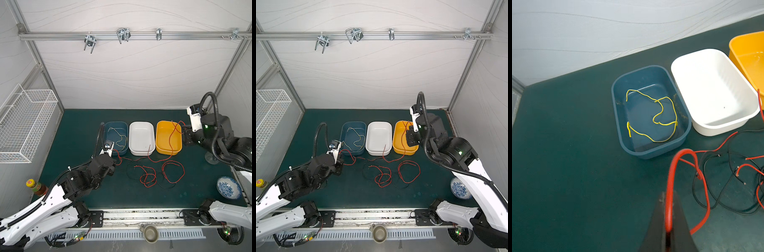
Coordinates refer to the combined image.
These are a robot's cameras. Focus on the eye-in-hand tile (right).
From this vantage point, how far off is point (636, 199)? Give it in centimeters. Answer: Seen from the camera, point (636, 199) lies at a depth of 31.8 centimeters.
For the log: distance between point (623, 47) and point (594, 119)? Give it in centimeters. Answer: In the real scene, point (623, 47) and point (594, 119) are separated by 30.9 centimeters, point to point.
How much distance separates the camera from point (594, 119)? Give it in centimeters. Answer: The distance between the lens and point (594, 119) is 46.3 centimeters.
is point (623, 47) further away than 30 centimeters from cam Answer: Yes.
